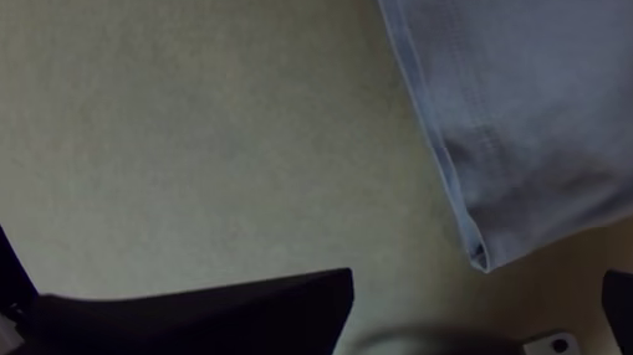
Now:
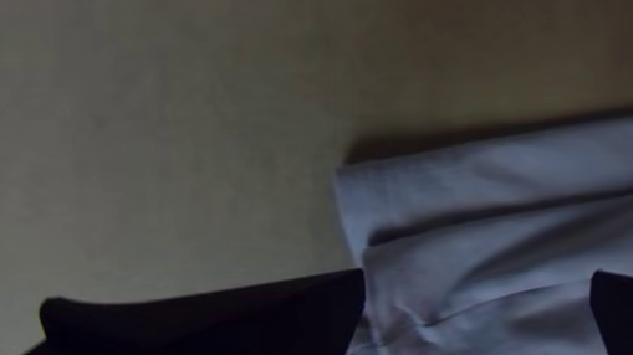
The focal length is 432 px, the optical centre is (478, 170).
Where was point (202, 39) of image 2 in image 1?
out of view
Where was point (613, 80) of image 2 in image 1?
out of view
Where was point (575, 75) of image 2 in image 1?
out of view
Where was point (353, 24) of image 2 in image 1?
out of view
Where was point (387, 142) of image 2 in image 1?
out of view
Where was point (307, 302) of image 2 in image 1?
on the gripper
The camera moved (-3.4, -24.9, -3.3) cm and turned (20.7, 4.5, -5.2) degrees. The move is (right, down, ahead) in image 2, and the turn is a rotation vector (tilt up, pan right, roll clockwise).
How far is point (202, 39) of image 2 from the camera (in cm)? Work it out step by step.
Match in image 1: out of view, so can't triangulate
Depth by eye ~ 16.1 cm
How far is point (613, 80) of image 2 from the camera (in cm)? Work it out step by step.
Match in image 1: out of view, so can't triangulate
Depth by eye ~ 19.6 cm
